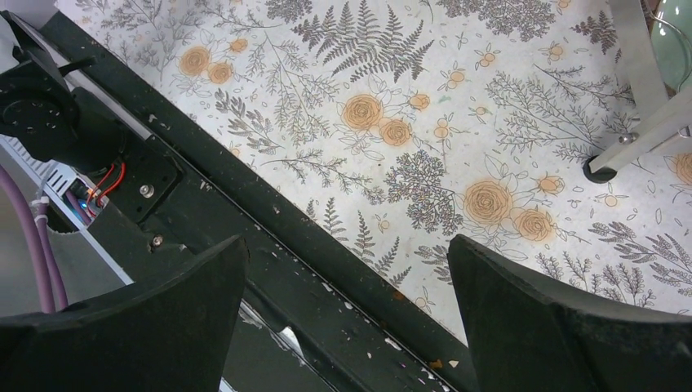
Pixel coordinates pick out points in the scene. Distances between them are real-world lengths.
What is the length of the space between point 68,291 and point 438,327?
37.1cm

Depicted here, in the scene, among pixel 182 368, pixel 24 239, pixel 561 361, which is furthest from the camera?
pixel 24 239

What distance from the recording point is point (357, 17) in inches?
15.09

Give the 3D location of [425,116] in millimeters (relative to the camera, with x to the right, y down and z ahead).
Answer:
(73, -80, 339)

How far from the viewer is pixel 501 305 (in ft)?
0.323

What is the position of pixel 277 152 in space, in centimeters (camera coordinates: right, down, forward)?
(-7.3, -4.8, 35.8)

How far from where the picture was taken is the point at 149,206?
1.184ft

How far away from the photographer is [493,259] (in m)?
0.110

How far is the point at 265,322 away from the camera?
31.3cm

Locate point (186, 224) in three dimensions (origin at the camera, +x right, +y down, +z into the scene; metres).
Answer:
(-0.164, 0.024, 0.354)

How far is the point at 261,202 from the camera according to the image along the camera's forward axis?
35.5cm

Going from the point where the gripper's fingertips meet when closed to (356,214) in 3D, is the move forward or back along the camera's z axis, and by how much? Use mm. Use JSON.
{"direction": "forward", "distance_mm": 177}

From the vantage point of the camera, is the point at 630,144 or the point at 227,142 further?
the point at 227,142

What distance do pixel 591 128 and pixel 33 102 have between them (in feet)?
1.514

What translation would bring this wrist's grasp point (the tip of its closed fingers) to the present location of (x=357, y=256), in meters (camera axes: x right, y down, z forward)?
(0.008, 0.032, 0.166)

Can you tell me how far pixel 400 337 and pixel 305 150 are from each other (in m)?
0.197

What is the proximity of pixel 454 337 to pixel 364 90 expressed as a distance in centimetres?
24.7

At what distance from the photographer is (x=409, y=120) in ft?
1.118

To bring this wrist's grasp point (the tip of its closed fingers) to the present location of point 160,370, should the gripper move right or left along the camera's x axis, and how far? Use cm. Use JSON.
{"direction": "left", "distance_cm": 4.4}

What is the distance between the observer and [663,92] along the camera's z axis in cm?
23.1

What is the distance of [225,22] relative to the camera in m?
0.418

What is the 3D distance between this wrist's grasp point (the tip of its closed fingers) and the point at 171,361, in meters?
0.079

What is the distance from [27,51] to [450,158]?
0.351 m

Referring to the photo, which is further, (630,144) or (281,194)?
(281,194)

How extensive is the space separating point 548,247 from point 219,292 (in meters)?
0.269

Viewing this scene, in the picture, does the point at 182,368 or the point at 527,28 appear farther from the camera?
the point at 527,28

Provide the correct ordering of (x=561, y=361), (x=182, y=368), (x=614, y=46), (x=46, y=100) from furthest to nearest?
(x=614, y=46), (x=46, y=100), (x=182, y=368), (x=561, y=361)
